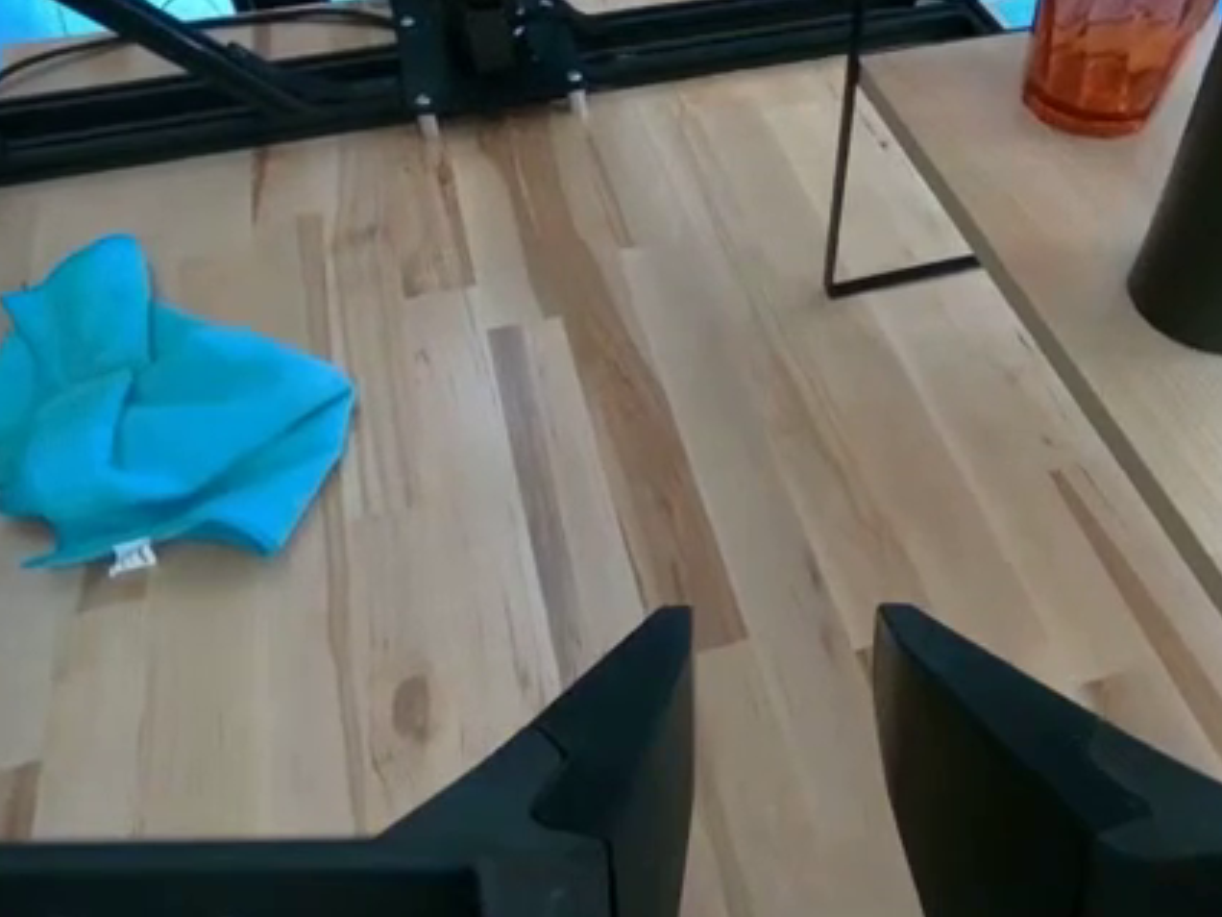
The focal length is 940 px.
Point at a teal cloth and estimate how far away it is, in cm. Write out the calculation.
Location: (142, 425)
Edge pixels: (46, 567), (208, 324)
Size in the image = sqrt((208 - 46)^2 + (567 - 324)^2) = 292 px
Actual size ≈ 14.0 cm
Depth = focal length * actual size / size in the image = 940 * 14.0 / 292 = 45.1 cm
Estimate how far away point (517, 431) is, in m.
0.51
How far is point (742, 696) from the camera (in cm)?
42.0
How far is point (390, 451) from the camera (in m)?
0.50
